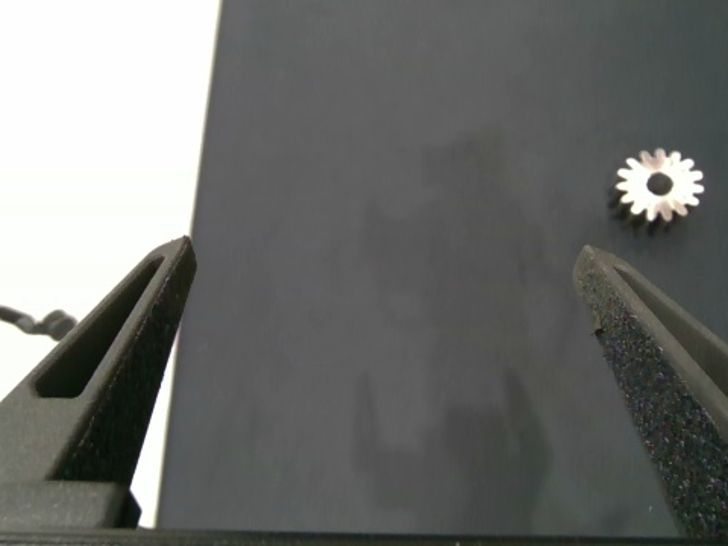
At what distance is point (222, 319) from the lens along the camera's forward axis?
407 mm

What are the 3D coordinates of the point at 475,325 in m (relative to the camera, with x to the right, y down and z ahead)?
(0.081, 0.038, 0.364)

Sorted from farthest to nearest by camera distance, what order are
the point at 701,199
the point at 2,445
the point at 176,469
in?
the point at 176,469, the point at 701,199, the point at 2,445

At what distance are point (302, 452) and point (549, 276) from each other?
0.224 m

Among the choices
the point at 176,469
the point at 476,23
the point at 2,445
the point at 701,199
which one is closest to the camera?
the point at 2,445

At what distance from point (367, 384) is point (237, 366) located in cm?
10.9

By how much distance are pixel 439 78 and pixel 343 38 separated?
3.88 inches

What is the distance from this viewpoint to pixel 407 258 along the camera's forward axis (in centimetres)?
38.6

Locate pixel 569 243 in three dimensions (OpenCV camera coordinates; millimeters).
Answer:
(149, -21, 362)

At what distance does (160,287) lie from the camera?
10.0 cm

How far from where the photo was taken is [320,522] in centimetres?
35.6

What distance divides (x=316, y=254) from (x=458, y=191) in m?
0.124

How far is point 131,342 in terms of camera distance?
85mm

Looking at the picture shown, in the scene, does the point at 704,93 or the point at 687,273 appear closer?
the point at 687,273

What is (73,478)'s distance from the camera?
0.067m

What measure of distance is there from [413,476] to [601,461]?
4.92 inches

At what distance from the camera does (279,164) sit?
16.79 inches

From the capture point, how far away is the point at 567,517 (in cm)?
32.5

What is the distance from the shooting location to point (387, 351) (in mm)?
374

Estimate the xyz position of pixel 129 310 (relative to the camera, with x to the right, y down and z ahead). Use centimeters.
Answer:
(-4.7, 0.7, 9.6)

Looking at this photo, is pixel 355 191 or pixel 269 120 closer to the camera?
pixel 355 191

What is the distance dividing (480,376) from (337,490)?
0.133 m
